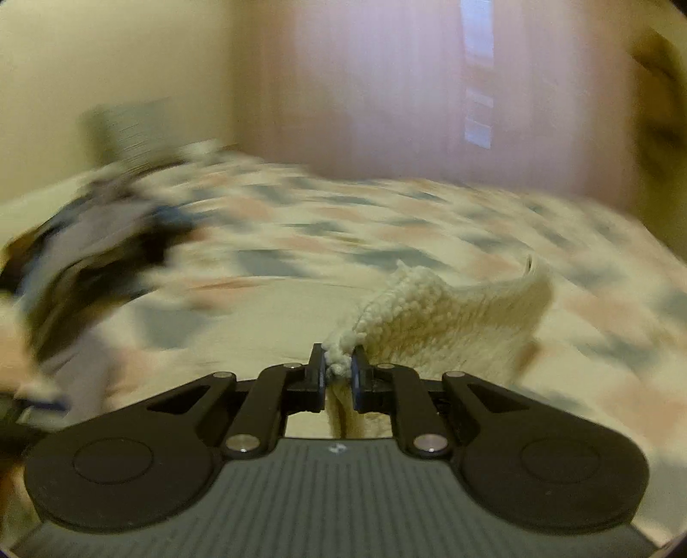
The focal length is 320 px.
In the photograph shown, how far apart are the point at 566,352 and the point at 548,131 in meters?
1.598

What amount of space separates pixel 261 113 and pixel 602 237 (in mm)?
2067

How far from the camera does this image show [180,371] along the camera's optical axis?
1.162ft

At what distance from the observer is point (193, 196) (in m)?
0.932

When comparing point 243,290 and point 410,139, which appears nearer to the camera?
point 243,290

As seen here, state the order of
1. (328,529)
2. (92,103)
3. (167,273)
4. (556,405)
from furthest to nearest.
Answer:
1. (92,103)
2. (167,273)
3. (556,405)
4. (328,529)

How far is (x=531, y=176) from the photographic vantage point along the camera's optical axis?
5.022 ft

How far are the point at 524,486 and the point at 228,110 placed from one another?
2269mm

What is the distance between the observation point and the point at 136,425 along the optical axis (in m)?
0.055

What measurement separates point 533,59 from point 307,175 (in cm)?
142.2

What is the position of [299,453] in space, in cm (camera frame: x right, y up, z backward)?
(-0.8, -3.5, -5.5)

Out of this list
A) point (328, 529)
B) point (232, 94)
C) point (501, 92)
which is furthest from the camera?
point (232, 94)

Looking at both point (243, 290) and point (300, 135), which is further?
point (300, 135)

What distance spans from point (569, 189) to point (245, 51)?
229.2 cm

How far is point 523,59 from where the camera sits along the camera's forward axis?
123.0cm

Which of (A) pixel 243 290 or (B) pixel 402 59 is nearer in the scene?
(A) pixel 243 290

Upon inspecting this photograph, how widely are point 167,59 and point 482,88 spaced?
1727 millimetres

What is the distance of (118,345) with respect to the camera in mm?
377

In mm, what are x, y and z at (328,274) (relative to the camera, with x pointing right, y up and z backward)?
(-20, 2, -595)

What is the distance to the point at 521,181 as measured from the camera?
1561 millimetres

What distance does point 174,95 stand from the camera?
1.383 metres

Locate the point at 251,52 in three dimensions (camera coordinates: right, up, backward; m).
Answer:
(-0.605, 1.549, -1.755)

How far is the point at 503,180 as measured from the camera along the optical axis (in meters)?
1.597
